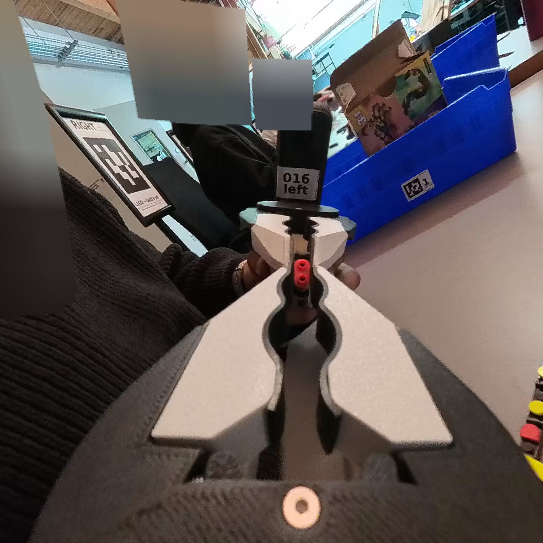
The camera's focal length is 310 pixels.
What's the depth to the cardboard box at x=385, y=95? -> approximately 0.489 m
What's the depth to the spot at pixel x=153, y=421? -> approximately 0.068 m
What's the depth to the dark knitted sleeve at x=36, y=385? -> approximately 0.176 m
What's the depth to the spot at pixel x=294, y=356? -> approximately 0.344 m
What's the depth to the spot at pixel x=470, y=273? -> approximately 0.272 m
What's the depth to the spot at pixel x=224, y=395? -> approximately 0.072 m
